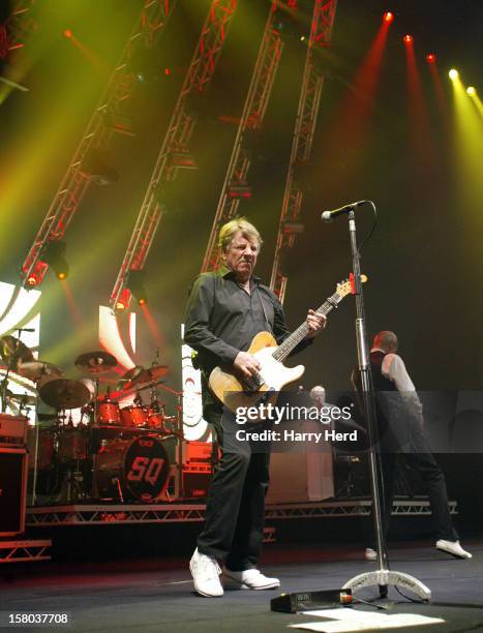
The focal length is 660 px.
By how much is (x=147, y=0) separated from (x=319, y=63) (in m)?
3.12

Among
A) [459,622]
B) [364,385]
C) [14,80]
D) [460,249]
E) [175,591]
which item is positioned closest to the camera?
[459,622]

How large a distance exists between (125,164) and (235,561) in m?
8.96

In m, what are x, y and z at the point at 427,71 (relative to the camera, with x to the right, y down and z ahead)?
(3.09, -4.06, 10.98)

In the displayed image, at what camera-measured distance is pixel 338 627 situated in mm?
2025

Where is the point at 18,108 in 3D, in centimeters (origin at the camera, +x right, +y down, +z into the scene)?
(-319, -298, 947)

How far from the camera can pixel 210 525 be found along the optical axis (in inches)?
119

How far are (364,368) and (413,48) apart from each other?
975cm

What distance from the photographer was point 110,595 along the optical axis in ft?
10.2

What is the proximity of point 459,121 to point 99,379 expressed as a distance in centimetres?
711

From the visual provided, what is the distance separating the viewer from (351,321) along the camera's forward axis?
11.3m

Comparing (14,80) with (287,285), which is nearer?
(14,80)

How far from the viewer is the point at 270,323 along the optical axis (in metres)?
3.50

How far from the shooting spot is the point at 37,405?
8.27m

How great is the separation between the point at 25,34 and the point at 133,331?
4.52 meters

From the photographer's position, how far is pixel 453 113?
10.9 meters

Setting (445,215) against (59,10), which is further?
(445,215)

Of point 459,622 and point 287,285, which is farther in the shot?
point 287,285

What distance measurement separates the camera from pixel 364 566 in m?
4.41

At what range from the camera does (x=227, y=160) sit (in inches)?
473

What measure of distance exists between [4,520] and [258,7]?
31.2ft

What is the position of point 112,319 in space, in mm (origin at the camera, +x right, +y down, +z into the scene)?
(-2010, 40, 10297)

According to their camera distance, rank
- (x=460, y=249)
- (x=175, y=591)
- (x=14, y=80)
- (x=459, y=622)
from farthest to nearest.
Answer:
(x=460, y=249)
(x=14, y=80)
(x=175, y=591)
(x=459, y=622)
